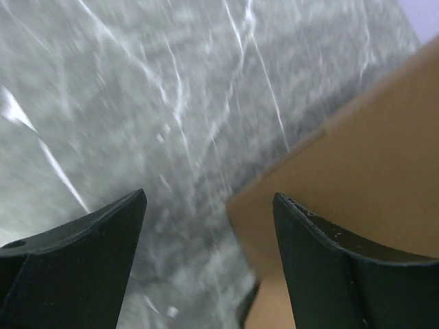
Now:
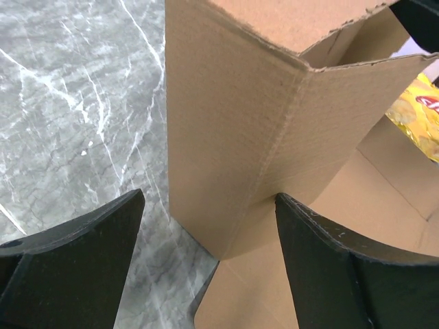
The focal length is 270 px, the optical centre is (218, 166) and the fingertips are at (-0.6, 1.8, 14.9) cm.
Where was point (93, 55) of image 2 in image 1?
[175, 21]
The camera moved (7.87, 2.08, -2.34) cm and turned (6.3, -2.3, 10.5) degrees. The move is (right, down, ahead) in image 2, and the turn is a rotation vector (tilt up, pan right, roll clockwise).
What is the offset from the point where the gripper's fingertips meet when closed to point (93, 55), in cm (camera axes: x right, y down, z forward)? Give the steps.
Match in image 1: (175, 21)
Lens distortion: small
With the camera's turn undone = (175, 21) rotated by (-6.3, 2.3, -10.5) degrees = (166, 66)
Disparity in x = 166 - 93 = 73 px
Pixels from centre = 166 - 218 = -52 px
Depth = (focal length * move right - pixels from centre * move ahead) / disparity = (270 * 7.87 - (-52) * (-2.34)) / 73 = (2124.9 - 121.68) / 73 = 2003.22 / 73 = 27.4 cm
Right of the camera ≈ -12.9 cm
Down from the camera ≈ -11.4 cm
From the fingertips = (right, down, depth) - fingertips = (-12.9, -11.4, 27.4) - (-0.6, 1.8, 14.9) = (-12.3, -13.2, 12.5) cm
Between the fingers? no
